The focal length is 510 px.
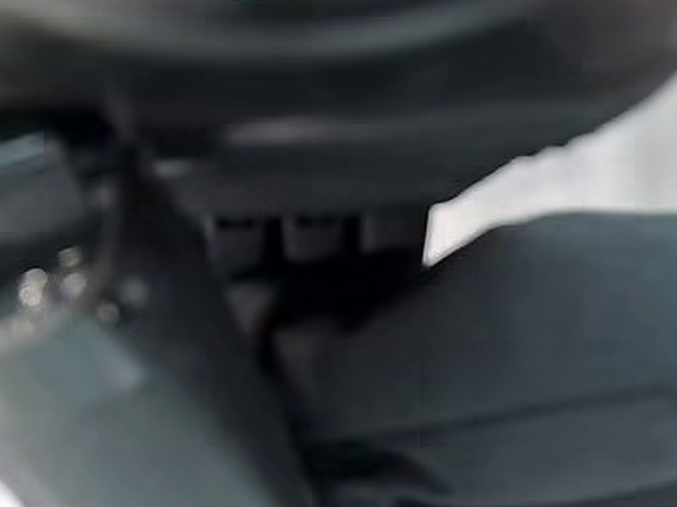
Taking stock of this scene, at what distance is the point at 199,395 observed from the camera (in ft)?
0.200

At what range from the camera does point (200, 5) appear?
5.2 cm

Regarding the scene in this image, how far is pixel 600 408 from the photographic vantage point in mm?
85

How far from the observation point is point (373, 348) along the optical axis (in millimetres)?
87

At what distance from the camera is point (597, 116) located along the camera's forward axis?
0.220 feet

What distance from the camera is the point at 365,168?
0.071 meters

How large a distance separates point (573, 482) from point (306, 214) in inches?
2.51

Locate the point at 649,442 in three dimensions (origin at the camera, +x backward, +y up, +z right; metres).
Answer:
(-0.084, -0.032, 0.052)

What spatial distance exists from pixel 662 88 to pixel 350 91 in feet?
0.127

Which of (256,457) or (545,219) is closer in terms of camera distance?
(256,457)

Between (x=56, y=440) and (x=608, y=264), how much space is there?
0.280 ft

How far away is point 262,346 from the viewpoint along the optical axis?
0.085 m

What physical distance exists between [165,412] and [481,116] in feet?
0.171

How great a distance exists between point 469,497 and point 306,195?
0.057 m

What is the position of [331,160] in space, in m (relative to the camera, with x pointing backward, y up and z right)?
(-0.068, 0.012, -0.001)

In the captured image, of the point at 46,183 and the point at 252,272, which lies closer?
the point at 46,183

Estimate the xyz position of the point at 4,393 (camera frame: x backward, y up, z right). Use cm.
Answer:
(-5.5, -1.6, -3.8)

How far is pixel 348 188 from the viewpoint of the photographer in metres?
0.075

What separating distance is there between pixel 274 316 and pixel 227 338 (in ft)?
0.081

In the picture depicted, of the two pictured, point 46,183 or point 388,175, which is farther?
point 388,175

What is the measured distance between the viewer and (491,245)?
91 millimetres
